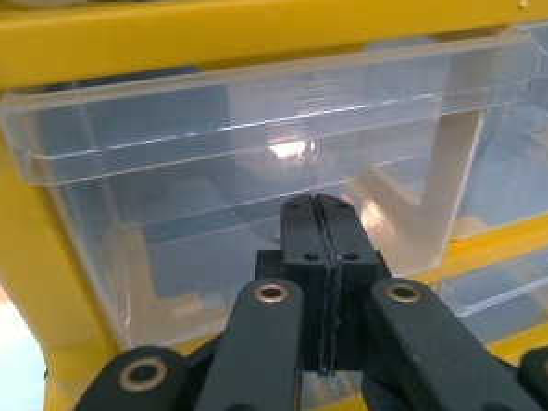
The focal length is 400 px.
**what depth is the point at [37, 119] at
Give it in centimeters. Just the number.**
7.6

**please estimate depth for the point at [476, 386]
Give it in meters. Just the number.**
0.053

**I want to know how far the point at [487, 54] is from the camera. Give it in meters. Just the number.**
0.106

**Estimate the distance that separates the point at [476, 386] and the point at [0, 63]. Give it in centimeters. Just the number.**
9.1

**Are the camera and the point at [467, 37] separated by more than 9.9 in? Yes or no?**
No

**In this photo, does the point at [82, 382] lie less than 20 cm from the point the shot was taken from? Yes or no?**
Yes

